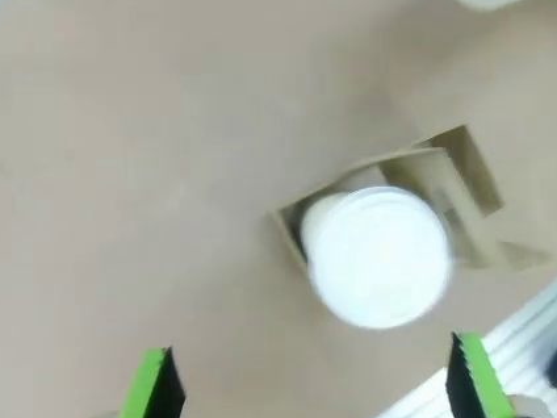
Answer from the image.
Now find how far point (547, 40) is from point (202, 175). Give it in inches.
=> 17.0 inches
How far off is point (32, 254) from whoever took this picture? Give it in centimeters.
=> 43.7 centimeters
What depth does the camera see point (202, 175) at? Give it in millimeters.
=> 453 millimeters
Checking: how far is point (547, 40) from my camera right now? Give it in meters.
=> 0.487 meters
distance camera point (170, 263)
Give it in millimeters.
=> 449 millimeters
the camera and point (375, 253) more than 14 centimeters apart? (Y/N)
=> Y
